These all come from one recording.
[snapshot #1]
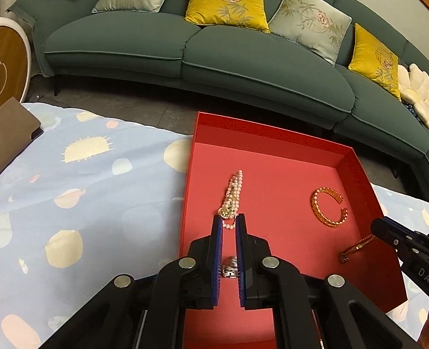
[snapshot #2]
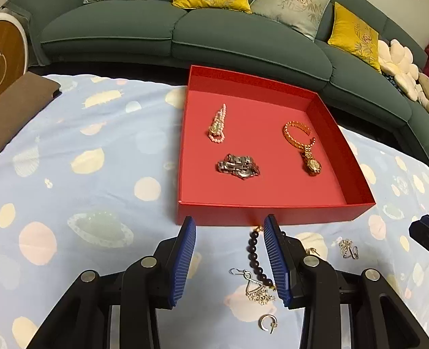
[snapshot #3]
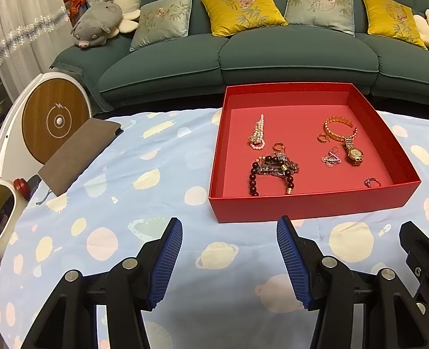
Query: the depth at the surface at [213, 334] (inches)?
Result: Around 6.1 inches
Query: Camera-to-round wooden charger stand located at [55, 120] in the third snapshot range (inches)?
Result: Around 31.5 inches
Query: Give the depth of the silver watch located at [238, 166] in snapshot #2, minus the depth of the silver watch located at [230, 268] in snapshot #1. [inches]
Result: 2.7 inches
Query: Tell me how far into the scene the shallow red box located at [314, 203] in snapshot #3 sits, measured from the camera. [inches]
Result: Around 7.5 inches
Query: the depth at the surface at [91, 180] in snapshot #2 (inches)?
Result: Around 8.3 inches
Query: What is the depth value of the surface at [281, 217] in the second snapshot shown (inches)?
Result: Around 8.0 inches
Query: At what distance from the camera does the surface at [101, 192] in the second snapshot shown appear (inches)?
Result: Around 8.1 inches
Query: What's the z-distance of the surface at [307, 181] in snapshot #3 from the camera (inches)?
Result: Around 9.7 inches
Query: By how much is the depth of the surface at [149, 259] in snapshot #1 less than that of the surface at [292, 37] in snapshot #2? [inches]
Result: 24.2 inches
